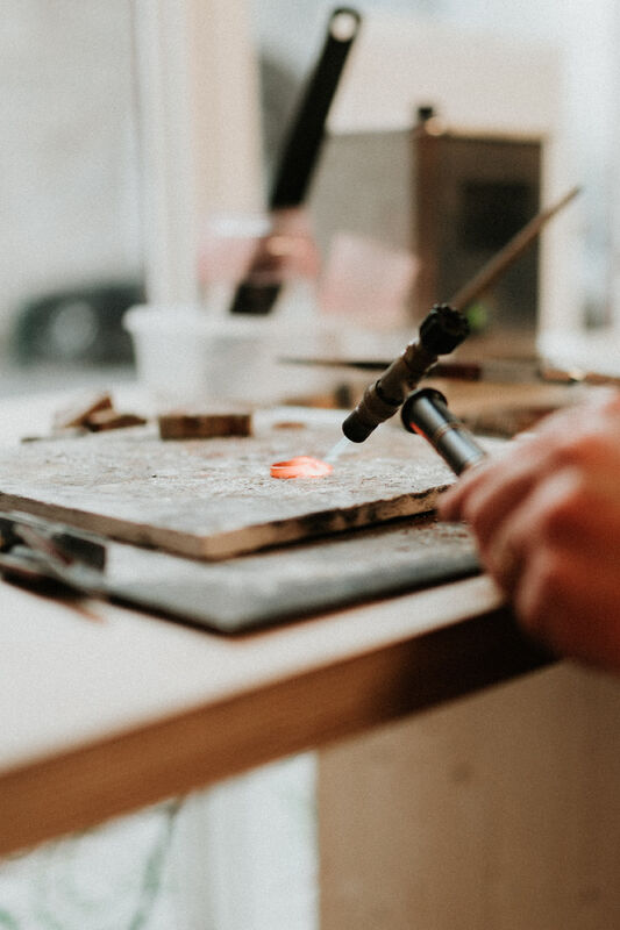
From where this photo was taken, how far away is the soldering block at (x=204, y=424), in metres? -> 0.928 m
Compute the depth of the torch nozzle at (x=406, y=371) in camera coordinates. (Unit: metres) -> 0.789 m
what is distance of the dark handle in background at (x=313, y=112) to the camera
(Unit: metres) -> 1.220 m
